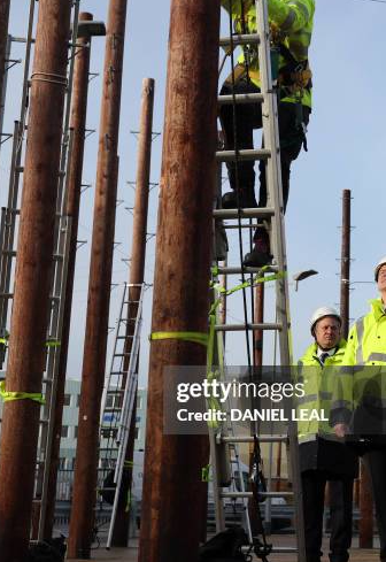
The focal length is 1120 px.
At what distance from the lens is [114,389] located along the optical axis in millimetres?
20552

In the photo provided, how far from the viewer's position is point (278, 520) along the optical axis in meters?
26.5

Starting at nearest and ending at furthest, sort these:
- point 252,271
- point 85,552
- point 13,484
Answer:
point 252,271 → point 13,484 → point 85,552

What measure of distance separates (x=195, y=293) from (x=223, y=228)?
55.2 inches

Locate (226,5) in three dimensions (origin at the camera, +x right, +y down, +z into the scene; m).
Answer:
(0.22, -1.75, 7.16)

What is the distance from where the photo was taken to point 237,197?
6.79 meters

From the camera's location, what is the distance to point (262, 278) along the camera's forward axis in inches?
261

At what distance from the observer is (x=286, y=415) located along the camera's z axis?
265 inches

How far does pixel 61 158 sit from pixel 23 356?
2183mm

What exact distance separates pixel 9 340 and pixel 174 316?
129 inches

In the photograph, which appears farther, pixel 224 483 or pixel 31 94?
pixel 31 94

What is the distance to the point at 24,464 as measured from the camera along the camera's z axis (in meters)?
8.56

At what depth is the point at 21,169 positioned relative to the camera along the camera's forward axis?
1001 cm

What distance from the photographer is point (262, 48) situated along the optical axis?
22.2ft

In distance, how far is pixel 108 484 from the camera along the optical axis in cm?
1806

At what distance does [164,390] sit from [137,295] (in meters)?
13.8

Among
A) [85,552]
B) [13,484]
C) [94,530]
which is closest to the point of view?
[13,484]

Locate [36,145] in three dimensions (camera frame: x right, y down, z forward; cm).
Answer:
(-125, -108, 901)

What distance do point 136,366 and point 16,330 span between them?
10.1m

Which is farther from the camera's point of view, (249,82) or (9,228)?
(9,228)

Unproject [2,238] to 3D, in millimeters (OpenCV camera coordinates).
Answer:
(-1675, -375, 9941)

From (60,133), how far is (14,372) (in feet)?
6.53

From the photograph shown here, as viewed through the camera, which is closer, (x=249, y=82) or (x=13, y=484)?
(x=249, y=82)
